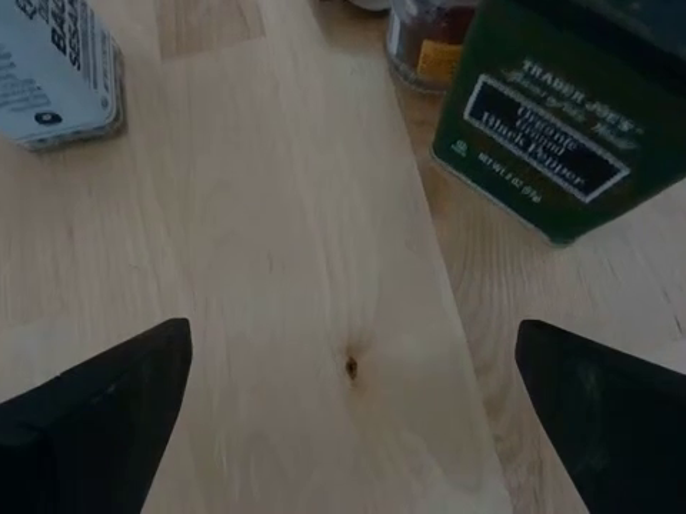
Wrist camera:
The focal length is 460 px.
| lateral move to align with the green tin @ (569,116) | right: 4.9 centimetres |
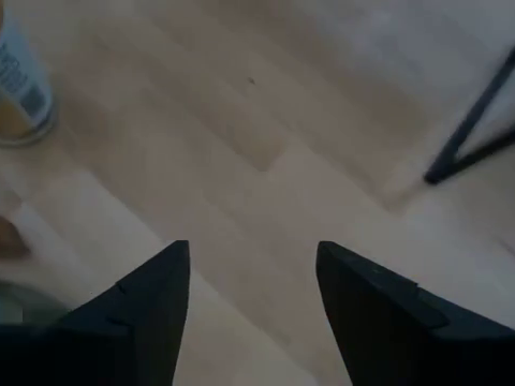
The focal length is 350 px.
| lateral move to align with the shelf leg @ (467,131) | right: 20.0 centimetres |
